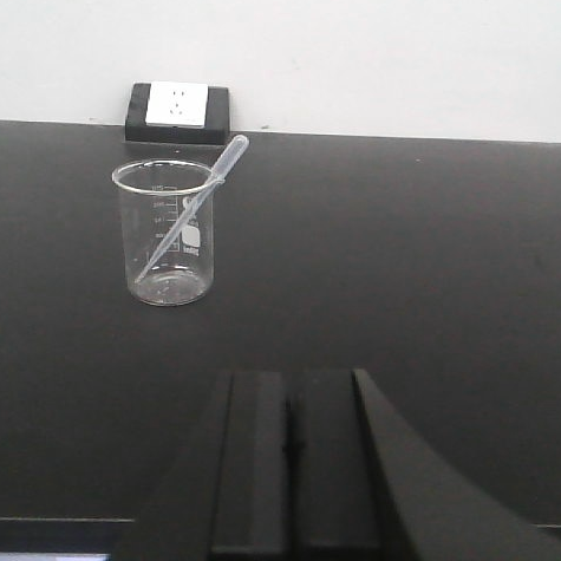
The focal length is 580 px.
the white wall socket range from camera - 86 cm
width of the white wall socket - 8 cm
